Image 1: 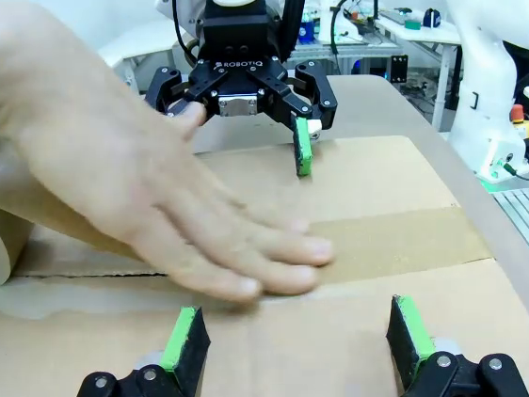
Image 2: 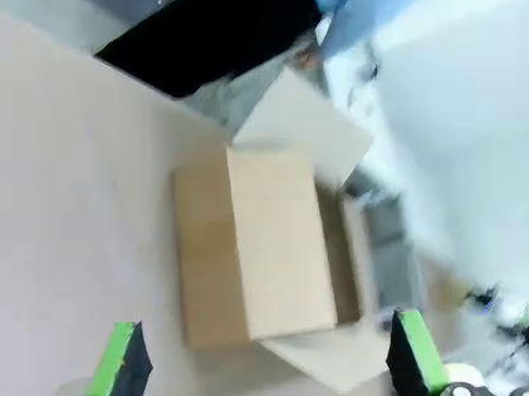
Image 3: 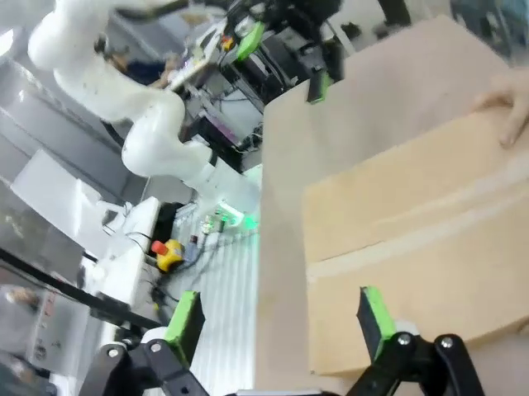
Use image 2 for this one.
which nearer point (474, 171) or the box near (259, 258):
The box near (259, 258)
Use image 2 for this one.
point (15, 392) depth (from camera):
344 mm
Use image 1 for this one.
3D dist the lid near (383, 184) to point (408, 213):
32 mm
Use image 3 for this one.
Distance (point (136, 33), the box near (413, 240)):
4561 mm
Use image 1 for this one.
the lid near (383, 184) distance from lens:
232 mm
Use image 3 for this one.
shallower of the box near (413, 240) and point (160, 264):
The box near (413, 240)
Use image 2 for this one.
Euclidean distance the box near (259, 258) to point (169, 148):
212 mm
